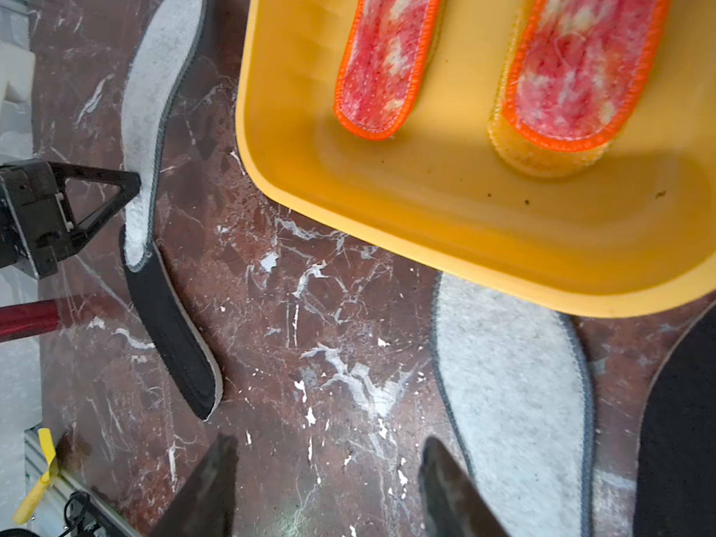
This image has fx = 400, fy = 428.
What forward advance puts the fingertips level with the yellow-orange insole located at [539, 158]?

13.8 centimetres.

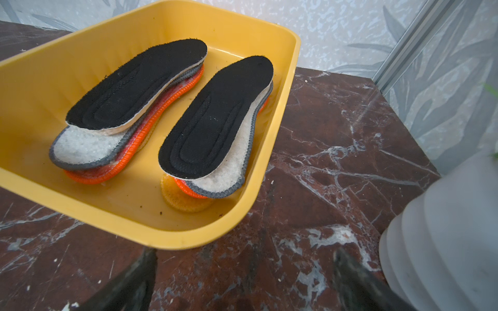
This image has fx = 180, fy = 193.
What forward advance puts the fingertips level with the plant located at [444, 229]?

1.7 centimetres.

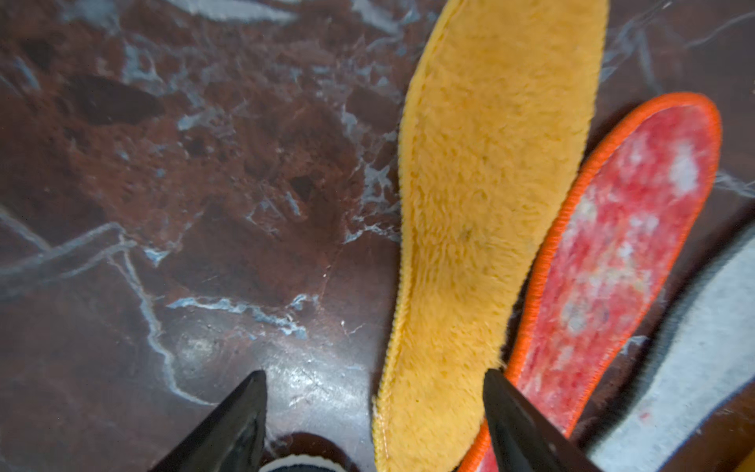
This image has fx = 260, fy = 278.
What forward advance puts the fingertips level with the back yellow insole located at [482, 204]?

4.1 centimetres.

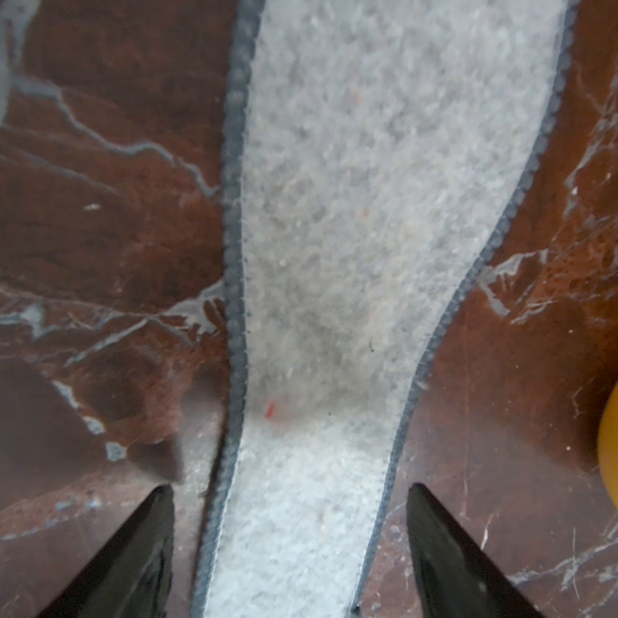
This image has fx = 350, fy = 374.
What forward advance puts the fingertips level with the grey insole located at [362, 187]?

2.8 centimetres.

